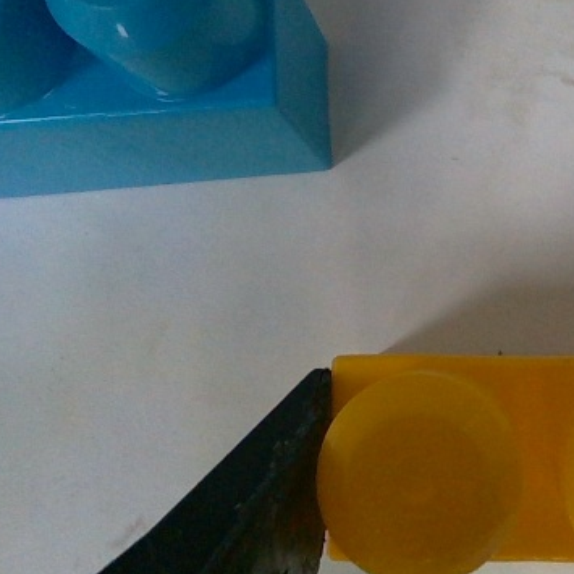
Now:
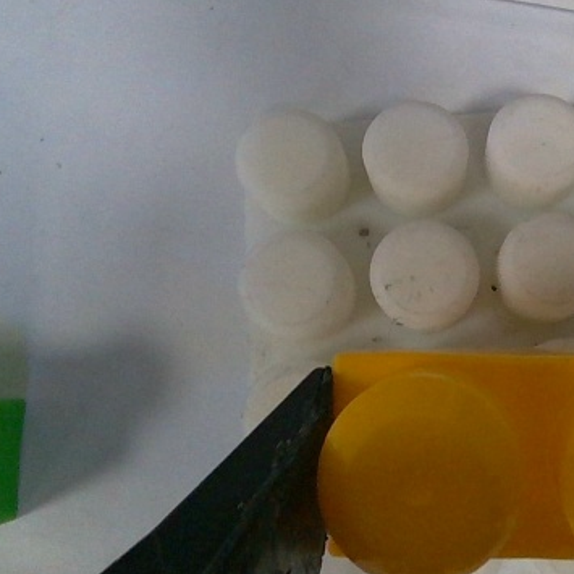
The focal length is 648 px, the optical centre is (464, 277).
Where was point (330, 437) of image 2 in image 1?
on the gripper
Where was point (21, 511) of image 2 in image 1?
out of view
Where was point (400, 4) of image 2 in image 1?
out of view
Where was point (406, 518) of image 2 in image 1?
moved
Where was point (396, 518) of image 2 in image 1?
moved
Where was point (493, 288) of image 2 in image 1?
out of view
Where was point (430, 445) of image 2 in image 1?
moved
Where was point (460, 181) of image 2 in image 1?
out of view
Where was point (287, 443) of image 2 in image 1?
on the gripper
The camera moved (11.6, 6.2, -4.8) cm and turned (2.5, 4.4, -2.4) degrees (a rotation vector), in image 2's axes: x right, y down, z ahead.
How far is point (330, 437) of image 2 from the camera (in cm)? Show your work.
In image 1: it moves with the camera, so can't triangulate
Depth ≈ 8.1 cm
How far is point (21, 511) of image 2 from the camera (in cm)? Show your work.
In image 1: out of view, so can't triangulate
Depth ≈ 16.0 cm
